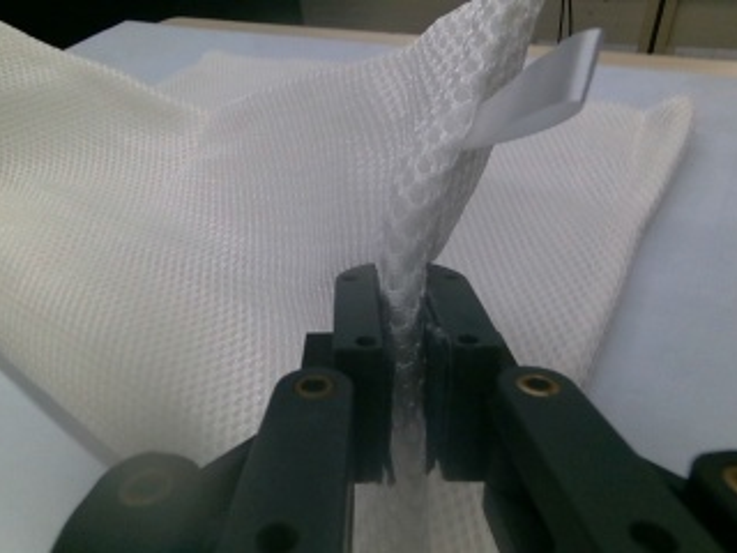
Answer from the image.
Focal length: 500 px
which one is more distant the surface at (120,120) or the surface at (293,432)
surface at (120,120)
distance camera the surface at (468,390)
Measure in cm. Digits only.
7.7
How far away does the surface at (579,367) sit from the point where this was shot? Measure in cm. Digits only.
18.5
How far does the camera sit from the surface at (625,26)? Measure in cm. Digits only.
148.6
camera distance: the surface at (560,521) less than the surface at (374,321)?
Yes
